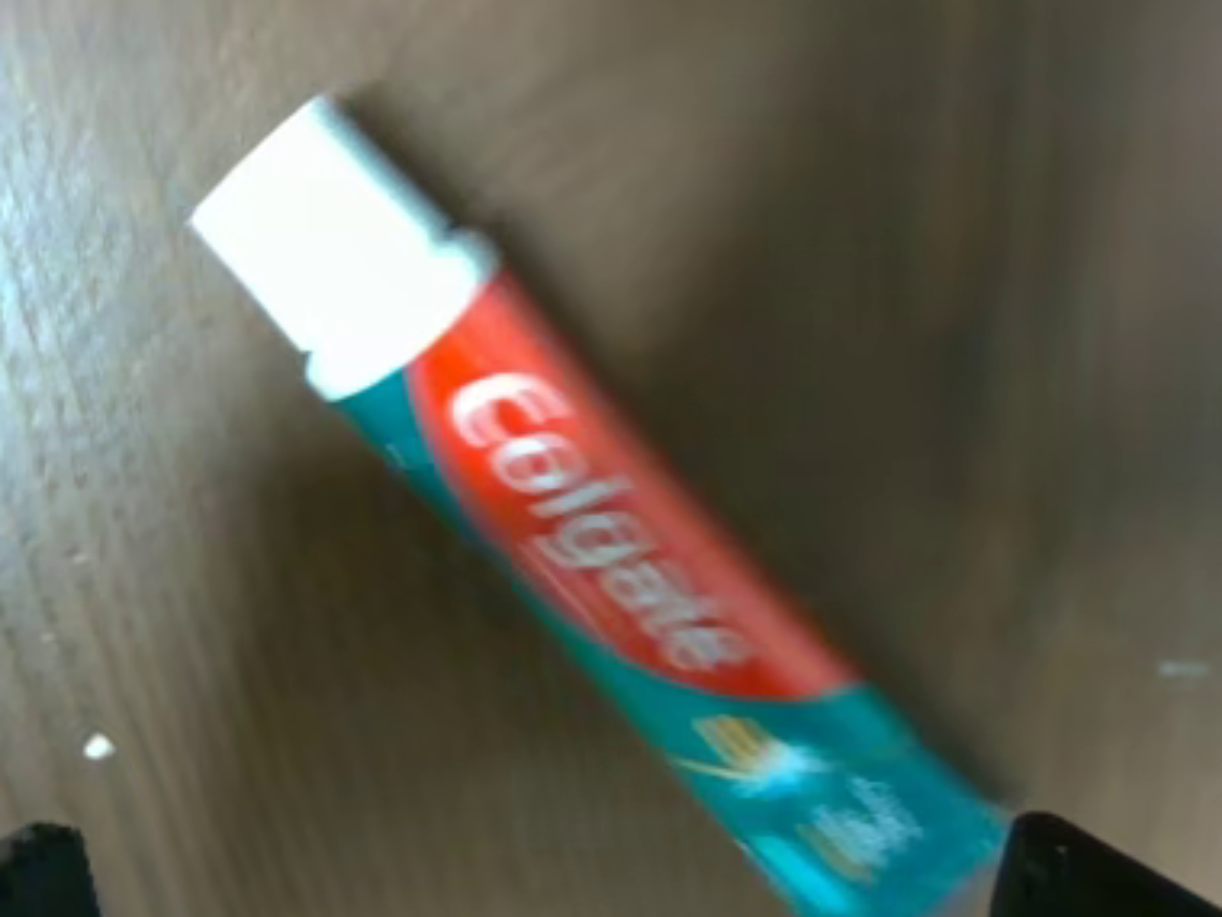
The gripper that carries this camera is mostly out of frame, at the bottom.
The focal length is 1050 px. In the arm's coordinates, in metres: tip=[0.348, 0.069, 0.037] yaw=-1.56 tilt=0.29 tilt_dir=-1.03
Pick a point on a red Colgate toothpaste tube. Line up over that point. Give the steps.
Red Colgate toothpaste tube: pixel (866, 828)
Spot straight below the gripper: (423, 652)
Gap right in the picture ≈ 0.063 m
Gap up in the picture ≈ -0.030 m
Picture right, in the arm's axes = (cos(yaw), sin(yaw)) = (cos(-1.56), sin(-1.56)) = (0.011, -1.000)
Picture up, in the arm's axes = (-sin(yaw), cos(yaw)) = (1.000, 0.011)
Move = gap right * picture right + gap up * picture up = 0.063 * (0.011, -1.000) + (-0.030) * (1.000, 0.011) = (-0.029, -0.063) m
Target = tip + move = (0.348, 0.069) + (-0.029, -0.063) = (0.319, 0.006) m
Distance to move = sqrt((-0.029)^2 + (-0.063)^2) = 0.069 m
Lined up before the move (within 0.02 m)? 0.069 >= 0.02, so no
